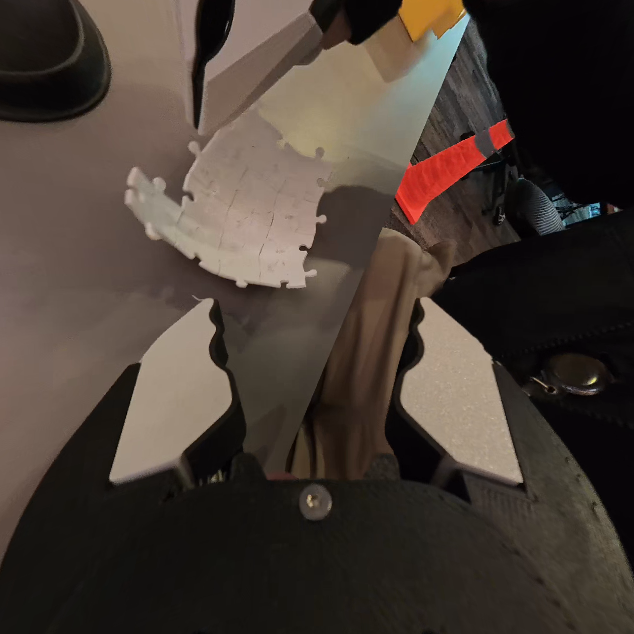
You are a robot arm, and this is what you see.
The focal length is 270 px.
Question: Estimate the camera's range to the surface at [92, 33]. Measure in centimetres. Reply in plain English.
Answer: The distance from the camera to the surface at [92, 33] is 13 cm.

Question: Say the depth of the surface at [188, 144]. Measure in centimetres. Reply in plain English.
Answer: Measured from the camera, the surface at [188, 144] is 16 cm away.

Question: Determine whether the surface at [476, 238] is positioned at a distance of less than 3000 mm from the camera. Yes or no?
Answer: Yes

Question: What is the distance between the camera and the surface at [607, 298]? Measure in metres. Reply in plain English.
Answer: The surface at [607, 298] sits 0.17 m from the camera.

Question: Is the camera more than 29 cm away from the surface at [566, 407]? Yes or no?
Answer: No

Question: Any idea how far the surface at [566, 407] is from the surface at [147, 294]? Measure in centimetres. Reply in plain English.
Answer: Going straight from the surface at [566, 407] to the surface at [147, 294] covers 25 cm.

